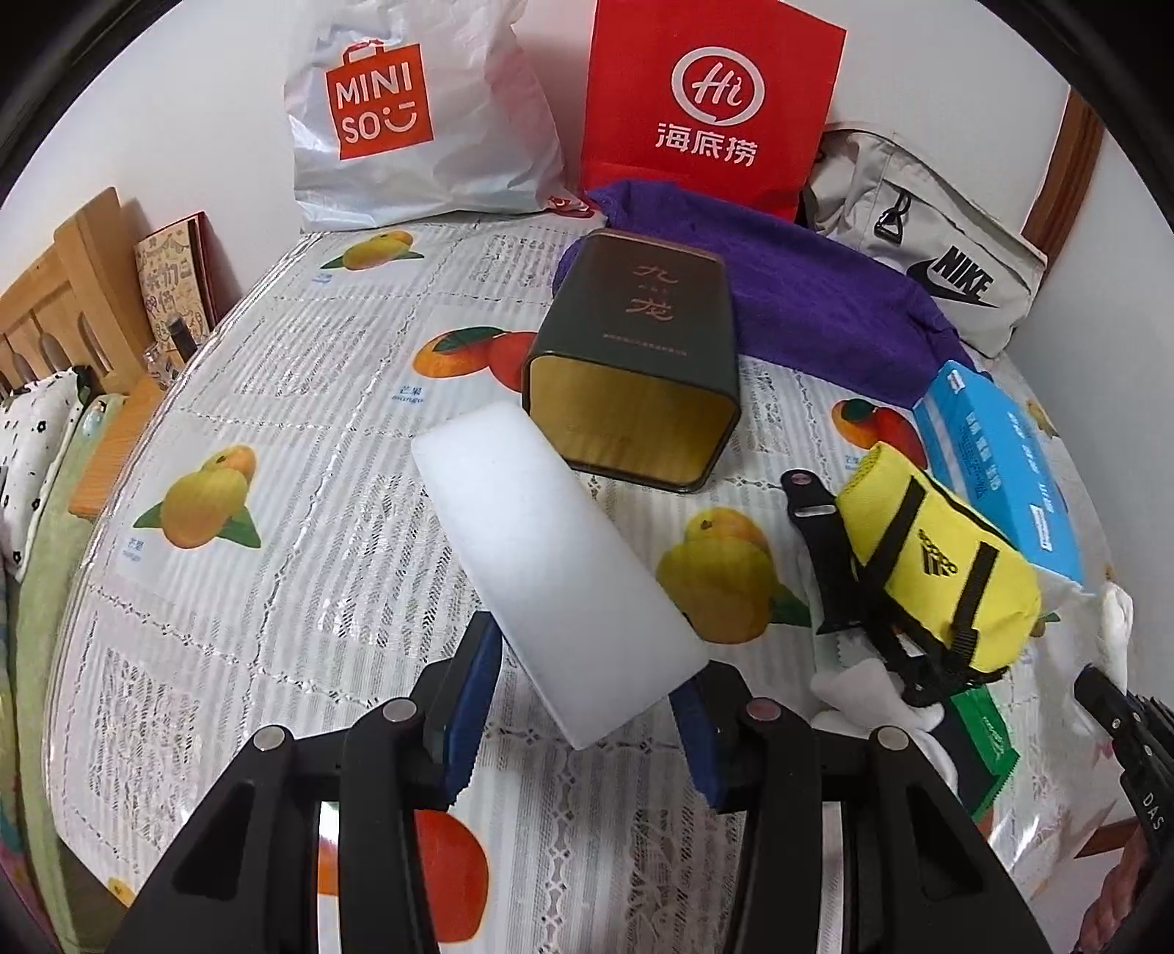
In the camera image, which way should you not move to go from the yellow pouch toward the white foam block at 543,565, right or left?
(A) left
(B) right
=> B
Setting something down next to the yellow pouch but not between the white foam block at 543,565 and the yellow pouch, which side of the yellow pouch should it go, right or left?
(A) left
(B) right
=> B
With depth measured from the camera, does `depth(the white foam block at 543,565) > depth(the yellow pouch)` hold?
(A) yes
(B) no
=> B
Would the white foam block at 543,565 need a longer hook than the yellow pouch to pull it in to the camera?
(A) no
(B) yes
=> A
